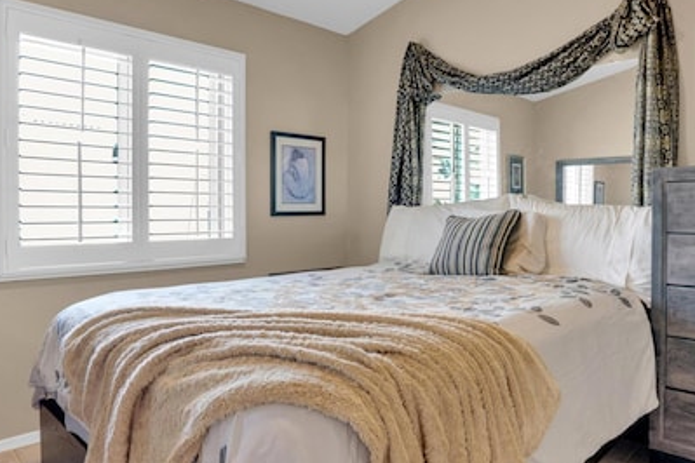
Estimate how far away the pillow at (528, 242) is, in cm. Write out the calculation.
Opposite edges: (525, 210), (525, 274)
Physical size ≈ 31.4 cm
Apparent size = 274 - 210 = 64 px
Focal length ≈ 530 px
Depth = focal length * physical size / apparent size = 530 * 31.4 / 64 = 260.0 cm
